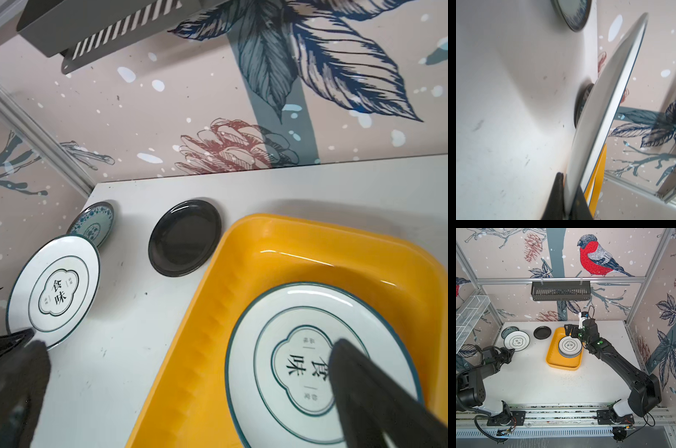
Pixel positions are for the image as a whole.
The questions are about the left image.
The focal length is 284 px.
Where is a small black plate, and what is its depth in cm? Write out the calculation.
Location: (185, 237)
Edge pixels: (154, 268), (215, 207)
Size in pixels = √((215 − 154)² + (268 − 207)²) = 86 px
Actual size ≈ 15.1 cm
Depth = focal length × actual size ÷ size in pixels = 284 × 15.1 ÷ 86 = 49.9 cm
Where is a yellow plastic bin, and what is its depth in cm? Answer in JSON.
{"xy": [268, 232], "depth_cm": 40.8}
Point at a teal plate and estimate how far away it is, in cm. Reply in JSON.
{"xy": [93, 222], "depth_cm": 70.5}
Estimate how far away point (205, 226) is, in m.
0.521
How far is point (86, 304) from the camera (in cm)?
46.3
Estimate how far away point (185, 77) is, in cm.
48.3
